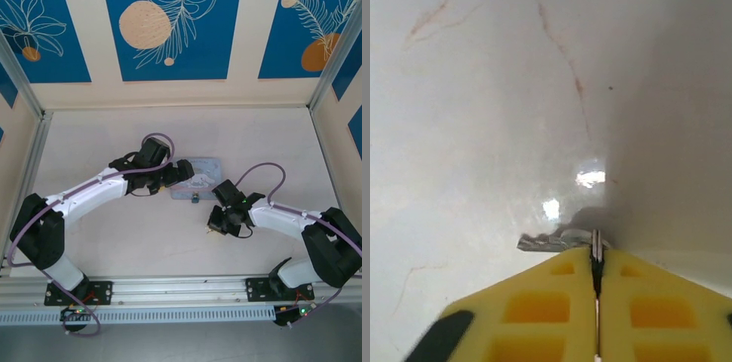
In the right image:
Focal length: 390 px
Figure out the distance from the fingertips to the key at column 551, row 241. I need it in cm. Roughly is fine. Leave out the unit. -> 2
